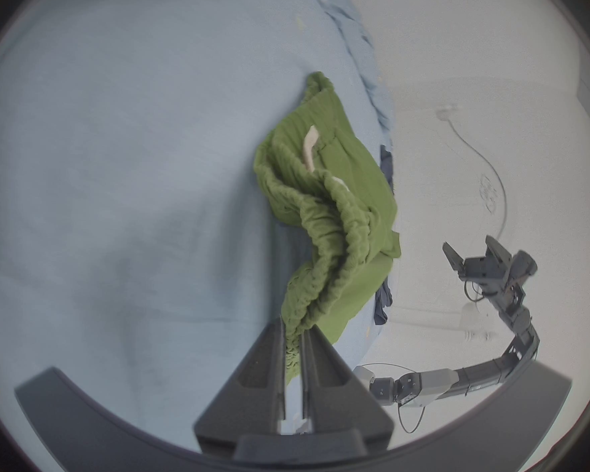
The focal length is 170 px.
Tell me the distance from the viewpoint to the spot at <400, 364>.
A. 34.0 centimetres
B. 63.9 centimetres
B. 63.9 centimetres
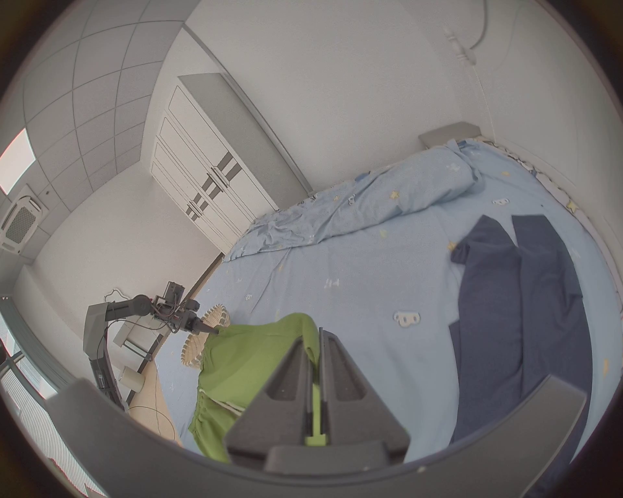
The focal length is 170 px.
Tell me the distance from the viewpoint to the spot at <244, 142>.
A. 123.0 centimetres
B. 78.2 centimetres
A. 123.0 centimetres
